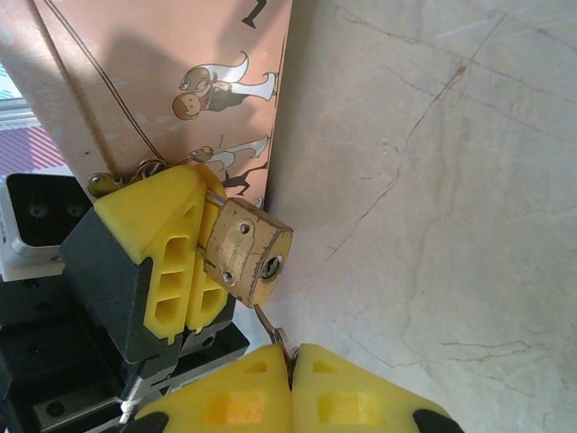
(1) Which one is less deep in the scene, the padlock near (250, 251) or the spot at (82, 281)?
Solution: the padlock near (250, 251)
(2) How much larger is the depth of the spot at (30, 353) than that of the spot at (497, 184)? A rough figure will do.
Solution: roughly 58 millimetres
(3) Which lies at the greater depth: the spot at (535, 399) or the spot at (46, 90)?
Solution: the spot at (46, 90)
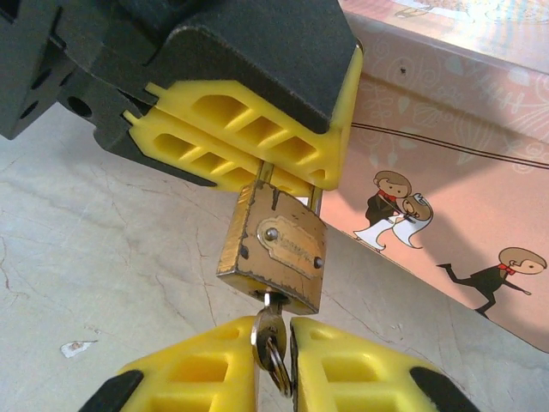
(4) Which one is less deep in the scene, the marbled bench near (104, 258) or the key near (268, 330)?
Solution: the key
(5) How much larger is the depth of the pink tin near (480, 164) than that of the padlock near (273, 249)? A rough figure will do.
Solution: roughly 22 millimetres
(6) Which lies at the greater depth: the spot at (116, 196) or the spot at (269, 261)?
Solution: the spot at (116, 196)
